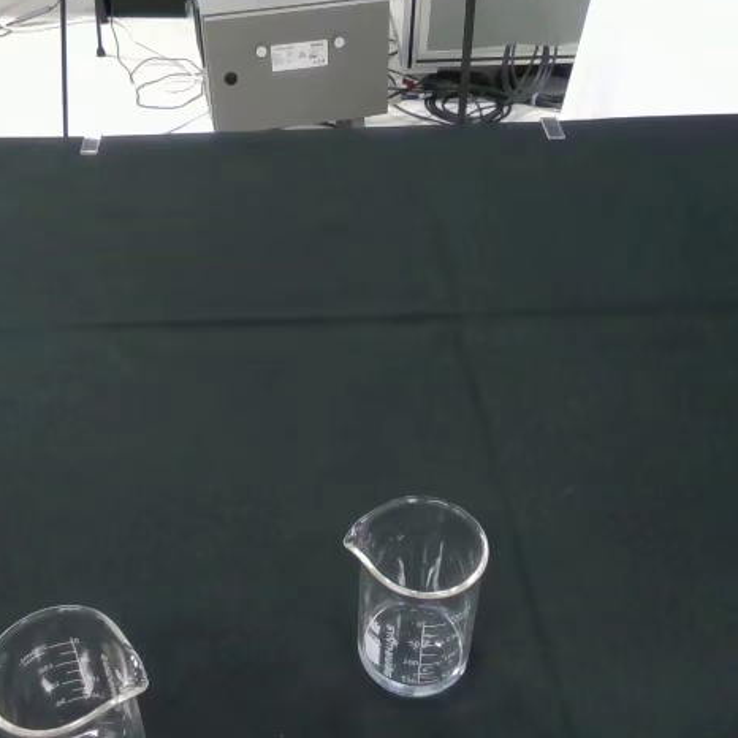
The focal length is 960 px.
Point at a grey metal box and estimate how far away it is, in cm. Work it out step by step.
Position in the image: (293, 53)
Edges: (203, 55), (386, 46)
Size in the image = sqrt((386 - 203)^2 + (55 - 46)^2) = 183 px
True size ≈ 39.3 cm
Depth = focal length * true size / size in the image = 960 * 39.3 / 183 = 206.2 cm
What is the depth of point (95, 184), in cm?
97.5
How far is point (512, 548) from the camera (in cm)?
62.3
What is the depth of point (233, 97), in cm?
208.6
